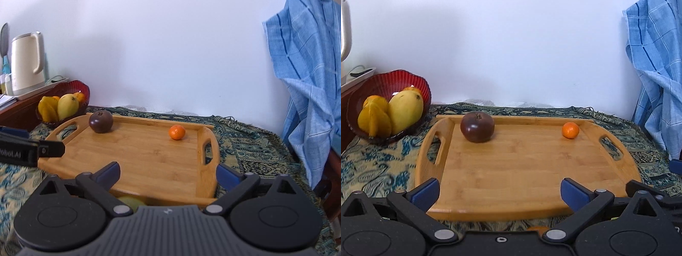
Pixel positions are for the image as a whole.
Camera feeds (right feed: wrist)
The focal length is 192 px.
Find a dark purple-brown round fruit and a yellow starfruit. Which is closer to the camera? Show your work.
Dark purple-brown round fruit: at (477, 126), depth ≈ 34.3 cm
Yellow starfruit: at (374, 120), depth ≈ 30.6 cm
Depths: 30.6 < 34.3
Closer to the camera: yellow starfruit
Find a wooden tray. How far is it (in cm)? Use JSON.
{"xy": [522, 176], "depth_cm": 28.7}
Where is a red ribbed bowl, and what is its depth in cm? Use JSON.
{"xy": [382, 84], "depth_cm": 42.7}
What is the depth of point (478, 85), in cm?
60.3
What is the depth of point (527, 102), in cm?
64.1
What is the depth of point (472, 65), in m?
0.570
